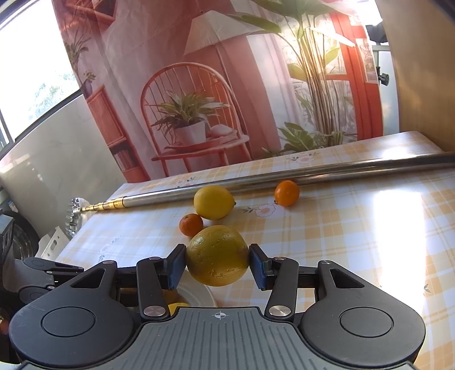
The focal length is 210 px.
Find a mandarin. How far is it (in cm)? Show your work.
Position in the image: (191, 224)
Edges: (181, 232), (200, 216)
Apparent span = √((200 - 181)² + (232 - 216)²) = 25 px
Actual span ≈ 3.8 cm
Depth = focal length · actual span / apparent span = 210 · 3.8 / 25 = 31.9 cm
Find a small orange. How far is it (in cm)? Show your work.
Position in the image: (287, 193)
Edges: (275, 188), (298, 198)
Apparent span = √((298 - 275)² + (198 - 188)²) = 25 px
Actual span ≈ 3.7 cm
Depth = focal length · actual span / apparent span = 210 · 3.7 / 25 = 31.1 cm
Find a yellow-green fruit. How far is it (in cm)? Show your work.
Position in the image: (217, 254)
Edges: (186, 257), (248, 254)
Apparent span = √((248 - 186)² + (257 - 254)²) = 62 px
Actual span ≈ 3.7 cm
Depth = focal length · actual span / apparent span = 210 · 3.7 / 62 = 12.5 cm
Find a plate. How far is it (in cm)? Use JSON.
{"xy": [199, 293], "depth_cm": 21.4}
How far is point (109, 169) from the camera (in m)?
1.317
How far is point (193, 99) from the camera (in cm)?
73.6
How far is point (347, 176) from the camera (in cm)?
29.4
